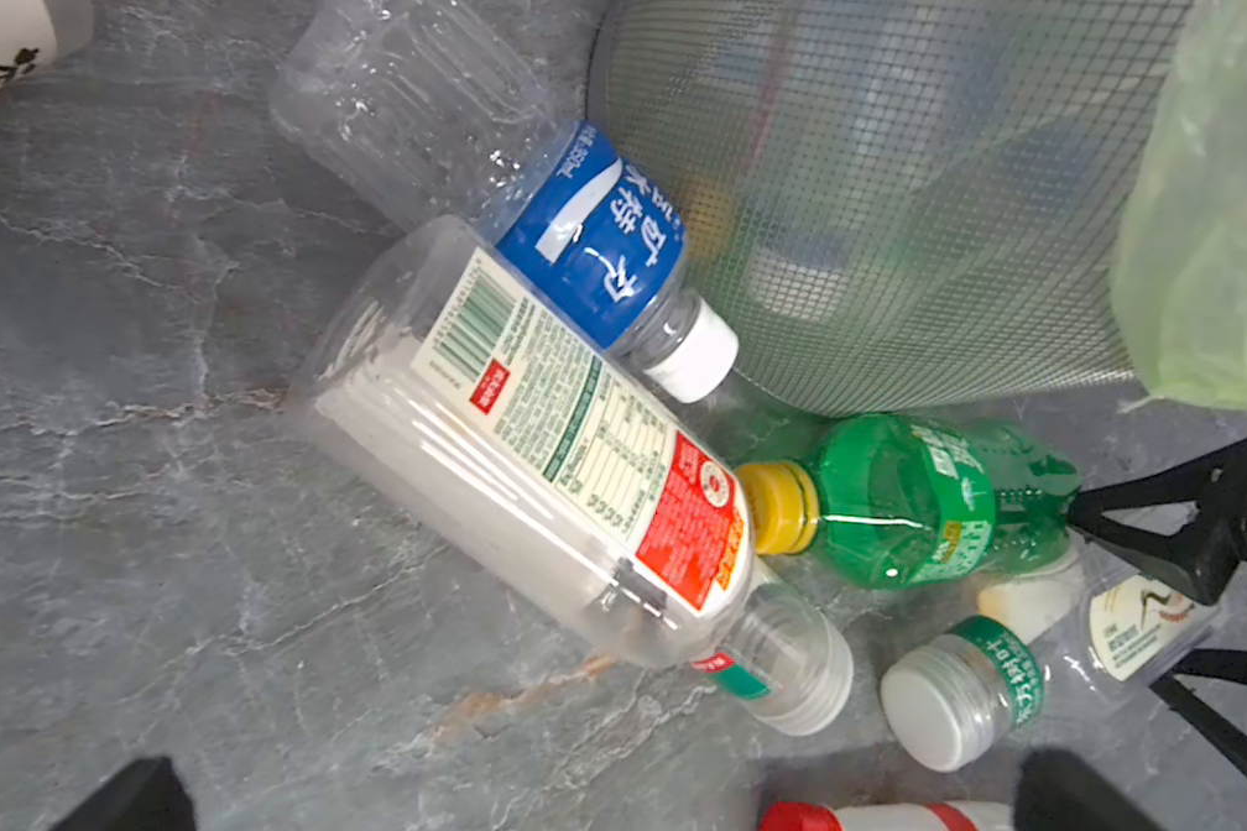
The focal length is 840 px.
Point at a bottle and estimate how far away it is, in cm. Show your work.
Position in the image: (410, 102)
Edges: (315, 18), (731, 365)
Size in pixels = √((731 − 315)² + (365 − 18)²) = 542 px
Actual size ≈ 16.2 cm
Distance = focal length × actual size / size in pixels = 840 × 16.2 / 542 = 25.1 cm
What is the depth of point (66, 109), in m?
0.24
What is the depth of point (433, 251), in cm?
20.9
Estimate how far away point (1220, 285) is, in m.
0.17
